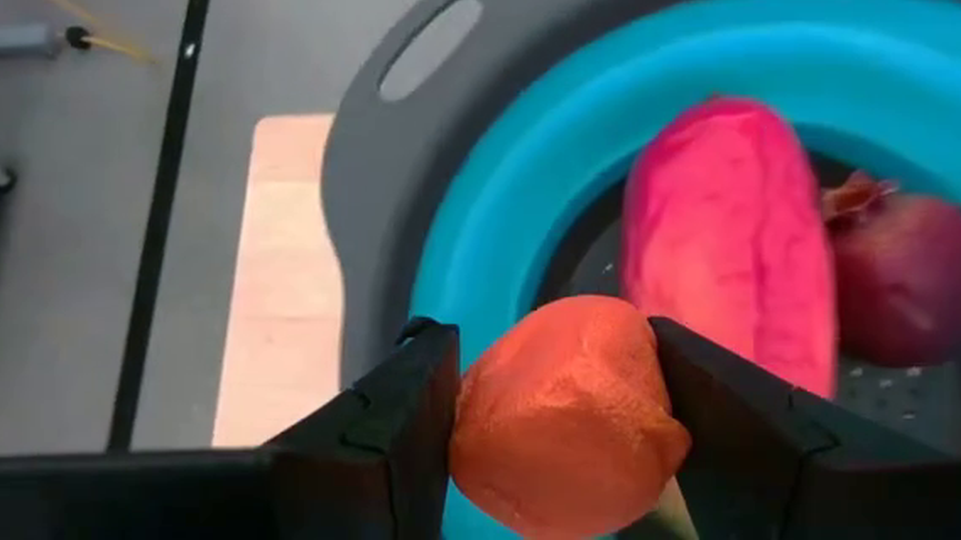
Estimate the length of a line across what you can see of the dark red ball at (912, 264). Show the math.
Actual size ≈ 4.6 cm
Edge pixels: (903, 193), (925, 364)
Size in pixels = √((925 - 903)² + (364 - 193)²) = 172 px
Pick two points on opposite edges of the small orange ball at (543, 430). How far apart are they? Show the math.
Actual size ≈ 3.7 cm
Edge pixels: (450, 464), (666, 387)
Size in pixels = √((666 - 450)² + (464 - 387)²) = 229 px
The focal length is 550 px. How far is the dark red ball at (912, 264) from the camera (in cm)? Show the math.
Depth = focal length · actual size / size in pixels = 550 · 4.6 / 172 = 14.7 cm
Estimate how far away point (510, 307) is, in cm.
17.0
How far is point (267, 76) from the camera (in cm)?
104.5
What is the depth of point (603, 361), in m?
0.084
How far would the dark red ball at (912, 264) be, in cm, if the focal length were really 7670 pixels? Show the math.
Depth = focal length · actual size / size in pixels = 7670 · 4.6 / 172 = 205.1 cm
